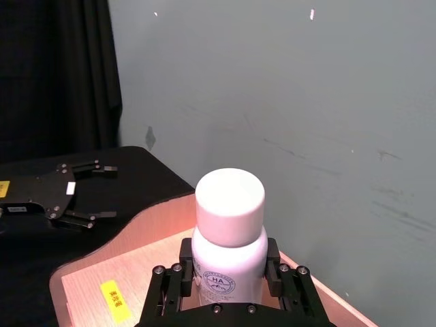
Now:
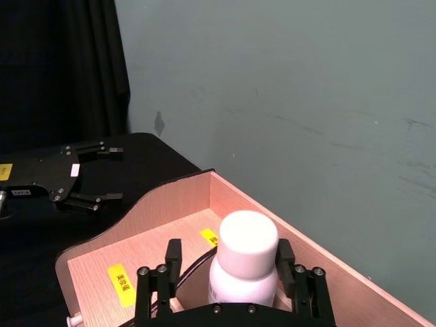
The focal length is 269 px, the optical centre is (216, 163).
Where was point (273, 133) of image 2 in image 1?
[260, 154]
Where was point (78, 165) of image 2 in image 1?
[73, 183]
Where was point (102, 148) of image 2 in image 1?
[97, 166]
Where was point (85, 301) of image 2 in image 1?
[79, 316]
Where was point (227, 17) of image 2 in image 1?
[219, 44]
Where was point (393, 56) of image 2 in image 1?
[367, 94]
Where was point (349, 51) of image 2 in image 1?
[329, 86]
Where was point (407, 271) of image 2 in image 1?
[380, 288]
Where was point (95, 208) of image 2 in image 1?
[89, 226]
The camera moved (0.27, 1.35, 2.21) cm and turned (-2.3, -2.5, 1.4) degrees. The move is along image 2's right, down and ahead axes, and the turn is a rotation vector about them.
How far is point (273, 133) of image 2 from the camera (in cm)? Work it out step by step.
Match in image 1: (260, 154)
Lens distortion: small
Corrected for the turn = (260, 154) rotated by (2.3, 2.5, -1.4) degrees = (272, 142)
Shift in y = 142 - 133 = 9 px, too small to triangulate
Depth by eye ≈ 42.6 cm
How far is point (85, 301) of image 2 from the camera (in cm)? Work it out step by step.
Match in image 1: (79, 316)
Lens distortion: small
Corrected for the turn = (79, 316) rotated by (2.3, 2.5, -1.4) degrees = (100, 302)
Shift in x = 100 - 85 = 15 px
Pixels from centre = 100 - 216 = -116 px
Depth = (focal length · move right - pixels from centre · move ahead) / shift = (269 · 0.27 - (-116) · 2.21) / 15 = (72.63 - (-256.36)) / 15 = 328.99 / 15 = 21.9 cm
